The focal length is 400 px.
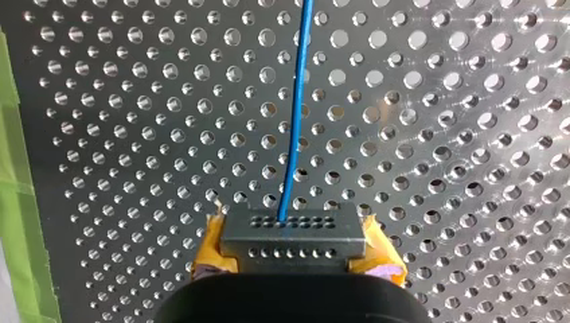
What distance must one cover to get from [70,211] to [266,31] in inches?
7.83

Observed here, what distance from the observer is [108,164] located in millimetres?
278

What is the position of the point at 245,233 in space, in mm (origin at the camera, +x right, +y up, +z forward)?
(-12, -17, 114)

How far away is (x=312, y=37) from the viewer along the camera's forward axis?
219 millimetres

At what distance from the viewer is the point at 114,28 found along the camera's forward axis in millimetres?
240

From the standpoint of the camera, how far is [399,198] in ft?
0.799

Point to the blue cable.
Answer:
(296, 121)

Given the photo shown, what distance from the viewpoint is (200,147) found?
0.258m

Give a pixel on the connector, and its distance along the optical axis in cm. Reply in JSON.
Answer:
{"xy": [292, 233], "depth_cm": 11.3}

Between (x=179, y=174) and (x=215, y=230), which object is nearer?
(x=215, y=230)

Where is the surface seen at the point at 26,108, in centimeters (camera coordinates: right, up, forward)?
(-17.6, 4.4, 27.4)

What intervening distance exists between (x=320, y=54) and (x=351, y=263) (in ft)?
0.471

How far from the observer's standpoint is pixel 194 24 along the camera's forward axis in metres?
0.230

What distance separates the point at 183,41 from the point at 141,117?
2.28 inches

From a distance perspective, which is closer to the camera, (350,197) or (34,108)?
(350,197)

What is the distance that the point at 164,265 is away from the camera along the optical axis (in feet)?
0.994

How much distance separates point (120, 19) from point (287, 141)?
0.396ft

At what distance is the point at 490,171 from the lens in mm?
226
